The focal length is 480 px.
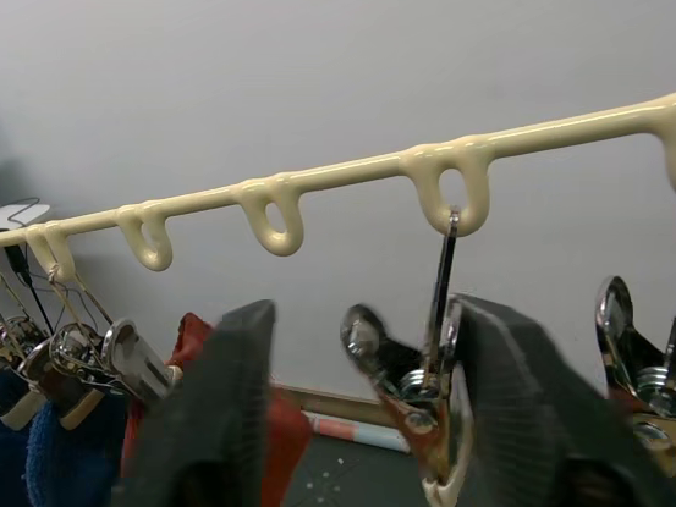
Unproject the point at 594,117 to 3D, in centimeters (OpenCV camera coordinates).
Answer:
(5.2, -2.7, 9.8)

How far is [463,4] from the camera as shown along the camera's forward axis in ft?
2.375

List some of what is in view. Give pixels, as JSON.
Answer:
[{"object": "empty silver clip", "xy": [424, 439]}]

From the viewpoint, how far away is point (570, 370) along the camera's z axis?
0.237ft

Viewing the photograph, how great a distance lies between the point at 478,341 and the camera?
0.291 feet

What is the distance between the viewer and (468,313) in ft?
0.305

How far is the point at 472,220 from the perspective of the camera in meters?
0.114

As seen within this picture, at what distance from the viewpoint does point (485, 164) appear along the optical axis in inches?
4.27

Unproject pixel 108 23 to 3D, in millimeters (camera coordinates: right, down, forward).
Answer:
(-424, -424, 865)

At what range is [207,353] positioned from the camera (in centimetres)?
7.7

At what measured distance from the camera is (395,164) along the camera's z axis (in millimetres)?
111
